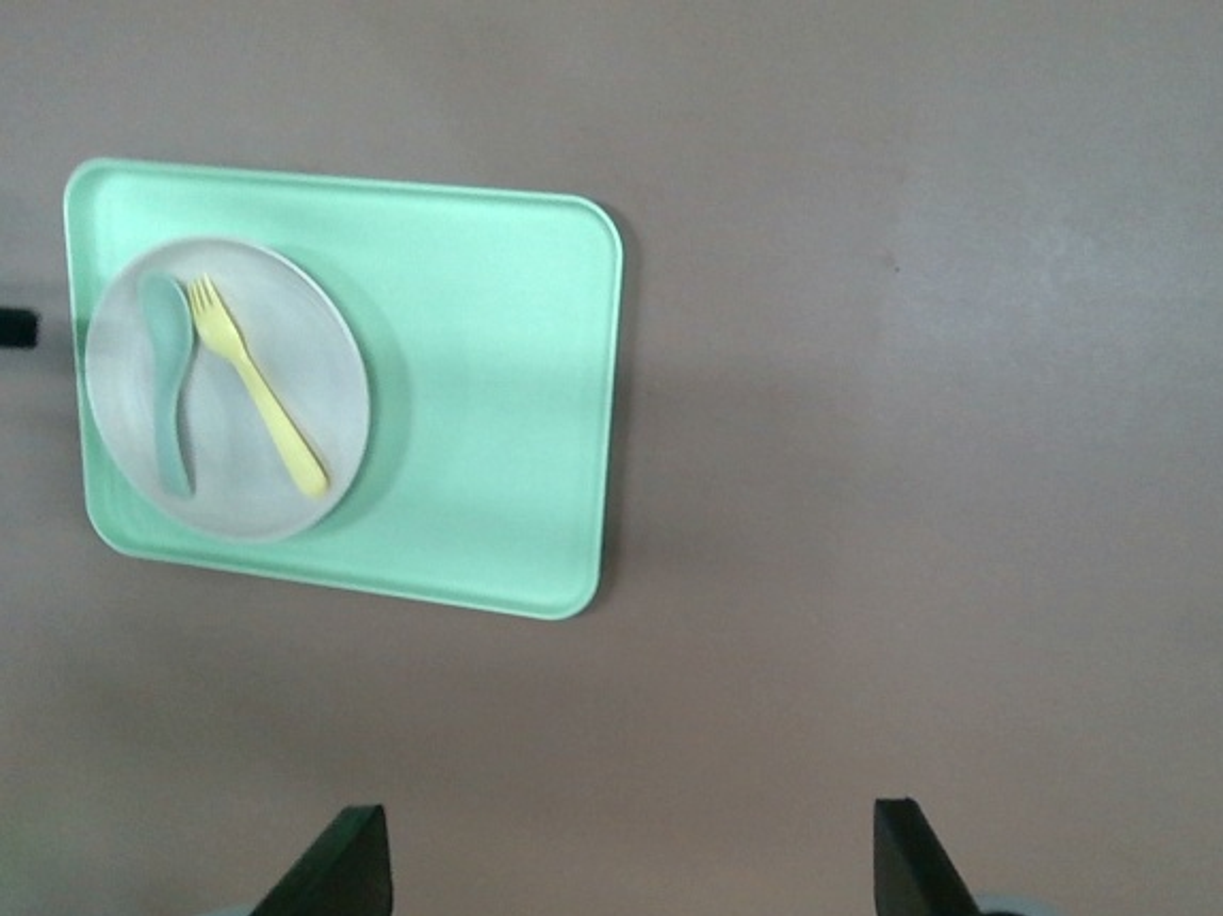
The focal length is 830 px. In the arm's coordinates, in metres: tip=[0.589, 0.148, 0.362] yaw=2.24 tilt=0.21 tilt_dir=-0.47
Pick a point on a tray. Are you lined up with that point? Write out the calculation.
Tray: pixel (476, 297)
Spot straight below the gripper: (773, 493)
Error right in the image: about -0.187 m
Error up in the image: about 0.122 m
Image right, in the arm's axes = (cos(yaw), sin(yaw)) = (cos(2.24), sin(2.24)) = (-0.620, 0.784)
Image up, in the arm's axes = (-sin(yaw), cos(yaw)) = (-0.784, -0.620)
Move = error right * image right + error up * image up = -0.187 * (-0.620, 0.784) + 0.122 * (-0.784, -0.620) = (0.020, -0.222) m
New position = tip + move = (0.589, 0.148) + (0.020, -0.222) = (0.609, -0.074) m
Length of the move = sqrt(0.020^2 + (-0.222)^2) = 0.223 m
Lined up (within 0.02 m)? 0.223 >= 0.02, so no
